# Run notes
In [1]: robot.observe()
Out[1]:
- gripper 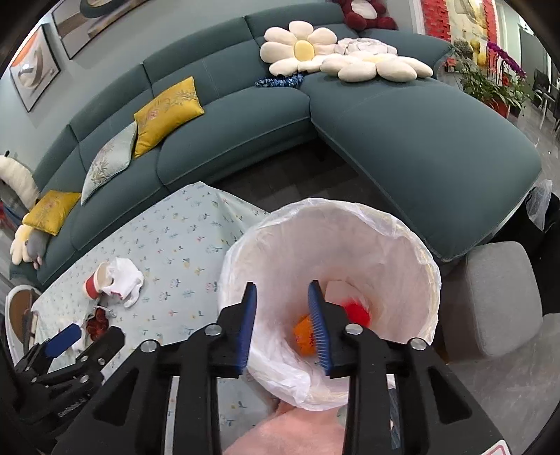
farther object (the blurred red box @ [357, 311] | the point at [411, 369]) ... the blurred red box @ [357, 311]
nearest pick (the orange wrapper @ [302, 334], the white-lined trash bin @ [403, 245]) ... the white-lined trash bin
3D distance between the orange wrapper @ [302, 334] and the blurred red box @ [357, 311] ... 11.8 centimetres
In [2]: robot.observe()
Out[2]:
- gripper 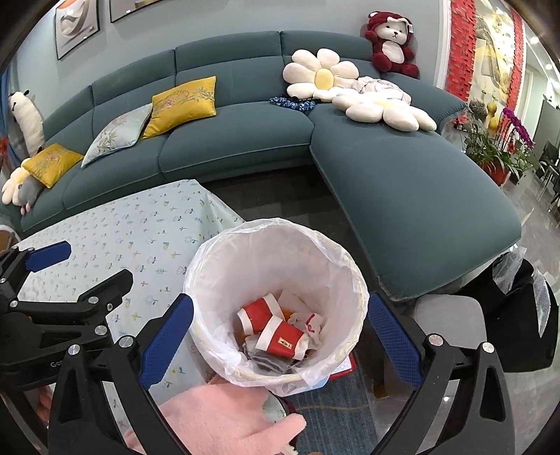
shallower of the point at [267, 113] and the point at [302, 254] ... the point at [302, 254]
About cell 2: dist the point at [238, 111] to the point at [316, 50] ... 77.0 centimetres
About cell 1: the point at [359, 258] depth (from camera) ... 34.4 centimetres
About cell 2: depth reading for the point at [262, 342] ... 35.5 centimetres
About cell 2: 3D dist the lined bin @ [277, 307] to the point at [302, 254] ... 12.8 centimetres
